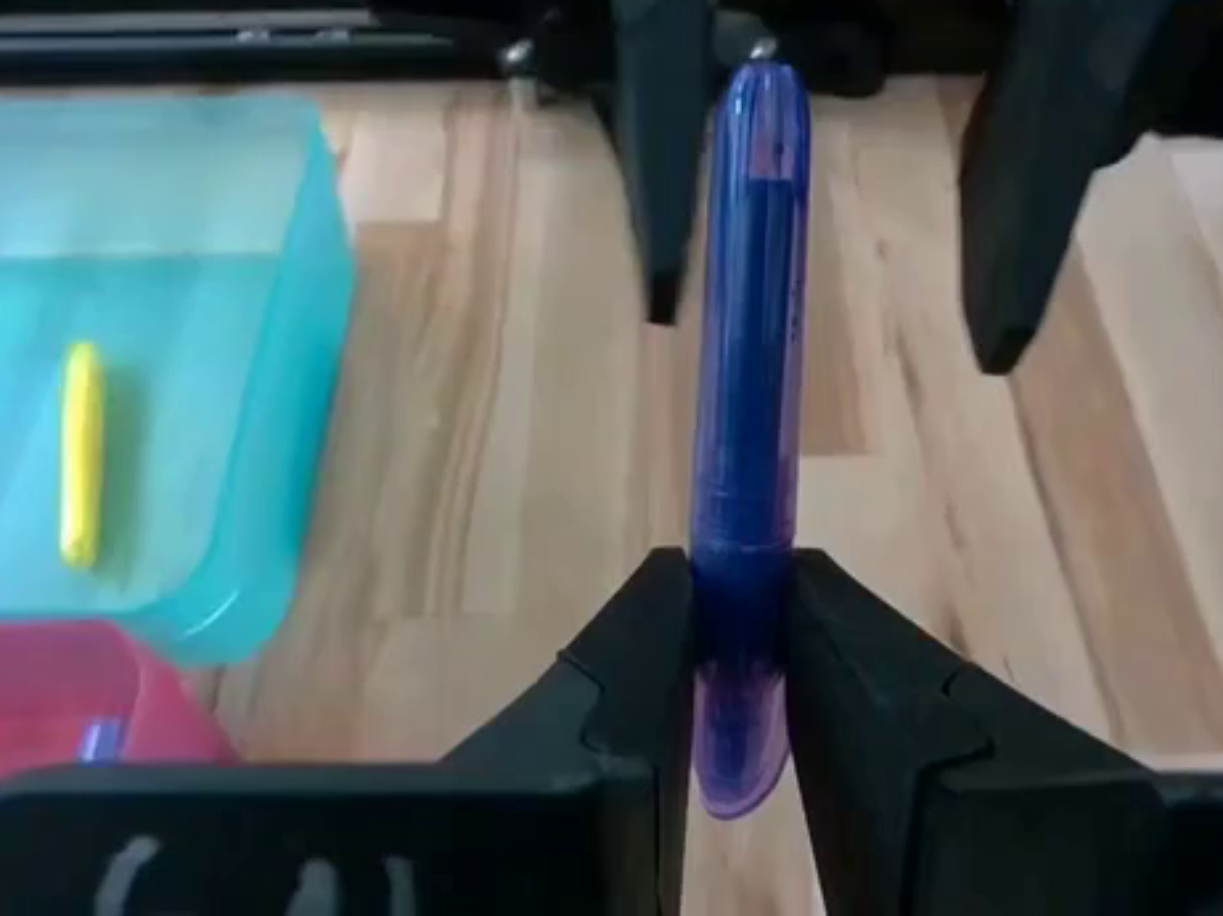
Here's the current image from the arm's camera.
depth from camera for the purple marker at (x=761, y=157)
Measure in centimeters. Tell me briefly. Relative to the camera, the purple marker at (x=761, y=157) sits at a depth of 8.6 cm.
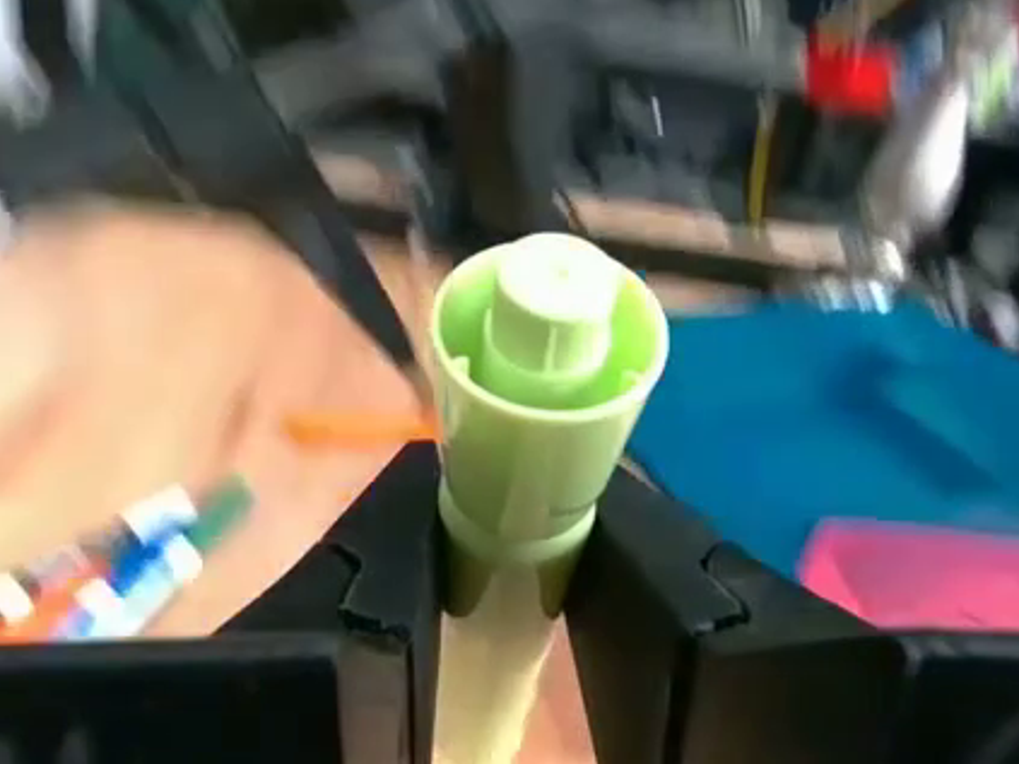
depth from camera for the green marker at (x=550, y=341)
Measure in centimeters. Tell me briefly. Relative to the camera, the green marker at (x=550, y=341) sits at a depth of 6.3 cm.
